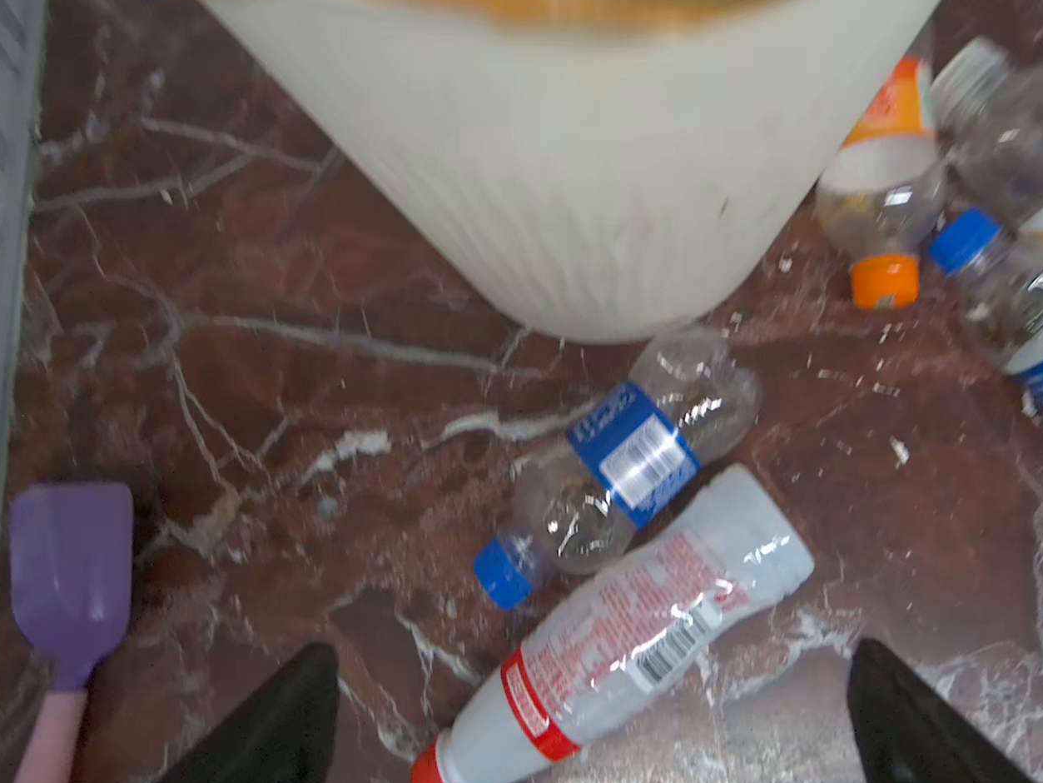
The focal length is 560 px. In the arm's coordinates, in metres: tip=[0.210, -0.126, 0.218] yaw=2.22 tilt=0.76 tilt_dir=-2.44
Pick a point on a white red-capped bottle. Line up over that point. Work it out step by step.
White red-capped bottle: pixel (625, 629)
Going straight down, the gripper lands at: (606, 585)
Error right in the picture ≈ 0.008 m
Error up in the picture ≈ -0.016 m
Picture right, in the arm's axes = (cos(yaw), sin(yaw)) = (cos(2.22), sin(2.22)) = (-0.605, 0.797)
Picture up, in the arm's axes = (-sin(yaw), cos(yaw)) = (-0.797, -0.605)
Move = error right × picture right + error up × picture up = 0.008 × (-0.605, 0.797) + (-0.016) × (-0.797, -0.605) = (0.008, 0.016) m
Target = tip + move = (0.210, -0.126) + (0.008, 0.016) = (0.218, -0.110) m
Length of the move = √(0.008² + 0.016²) = 0.018 m
Already lined up (within 0.02 m)? 0.018 < 0.02, so yes
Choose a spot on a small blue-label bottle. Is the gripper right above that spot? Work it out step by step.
Small blue-label bottle: pixel (625, 456)
Going straight down, the gripper lands at: (606, 585)
Error right in the picture ≈ 0.009 m
Error up in the picture ≈ 0.052 m
Picture right, in the arm's axes = (cos(yaw), sin(yaw)) = (cos(2.22), sin(2.22)) = (-0.605, 0.797)
Picture up, in the arm's axes = (-sin(yaw), cos(yaw)) = (-0.797, -0.605)
Move = error right × picture right + error up × picture up = 0.009 × (-0.605, 0.797) + 0.052 × (-0.797, -0.605) = (-0.047, -0.024) m
Target = tip + move = (0.210, -0.126) + (-0.047, -0.024) = (0.163, -0.150) m
Length of the move = √((-0.047)² + (-0.024)²) = 0.053 m
Lined up (within 0.02 m)? 0.053 ≥ 0.02, so no
